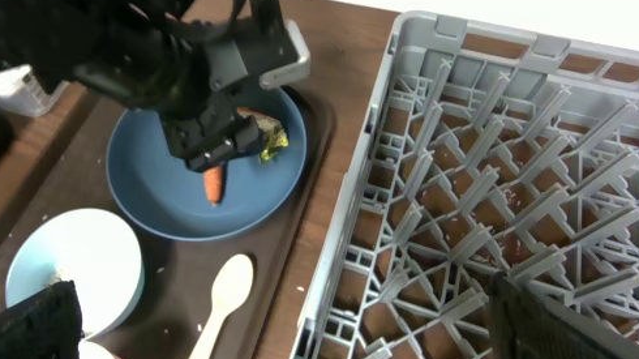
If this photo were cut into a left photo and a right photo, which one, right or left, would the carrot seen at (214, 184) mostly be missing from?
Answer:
right
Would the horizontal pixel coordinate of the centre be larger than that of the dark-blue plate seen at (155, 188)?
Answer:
yes
